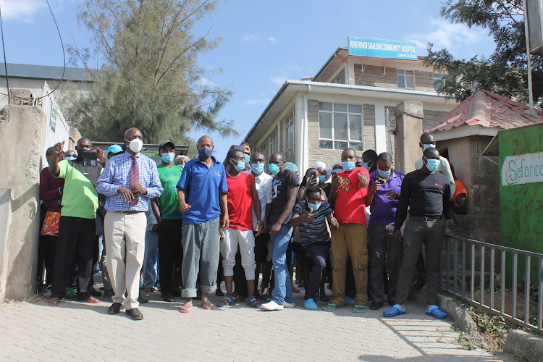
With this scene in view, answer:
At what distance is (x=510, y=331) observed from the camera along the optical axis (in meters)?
4.19

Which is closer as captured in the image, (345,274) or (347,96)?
(345,274)

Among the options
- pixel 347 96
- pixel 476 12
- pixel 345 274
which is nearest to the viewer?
pixel 345 274

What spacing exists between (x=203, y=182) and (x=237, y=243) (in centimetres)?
96

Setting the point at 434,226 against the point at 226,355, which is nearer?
the point at 226,355

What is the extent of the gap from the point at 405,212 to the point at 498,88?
662 cm

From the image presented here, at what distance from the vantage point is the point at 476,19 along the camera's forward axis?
1027 centimetres

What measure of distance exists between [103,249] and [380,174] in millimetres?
3861

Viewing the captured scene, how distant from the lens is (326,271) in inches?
251

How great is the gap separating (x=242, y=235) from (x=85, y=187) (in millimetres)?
2047

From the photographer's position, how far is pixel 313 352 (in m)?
4.07

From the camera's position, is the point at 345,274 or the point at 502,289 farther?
the point at 345,274

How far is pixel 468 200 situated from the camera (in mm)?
6500

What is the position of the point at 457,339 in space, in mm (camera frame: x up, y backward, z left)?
(-1608, -4465, -1888)

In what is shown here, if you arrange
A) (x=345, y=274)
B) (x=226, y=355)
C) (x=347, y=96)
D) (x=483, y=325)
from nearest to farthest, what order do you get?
(x=226, y=355), (x=483, y=325), (x=345, y=274), (x=347, y=96)

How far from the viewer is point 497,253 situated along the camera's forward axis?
655cm

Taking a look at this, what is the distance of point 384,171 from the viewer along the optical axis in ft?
19.2

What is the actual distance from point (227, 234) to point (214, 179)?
0.74 metres

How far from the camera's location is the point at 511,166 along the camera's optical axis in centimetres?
584

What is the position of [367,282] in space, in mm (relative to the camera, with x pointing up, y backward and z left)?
(-1367, -5902, -1289)

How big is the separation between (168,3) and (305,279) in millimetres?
13613

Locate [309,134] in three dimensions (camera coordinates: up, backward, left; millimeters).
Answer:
(1817, -17094, -1479)

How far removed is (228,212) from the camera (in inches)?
225
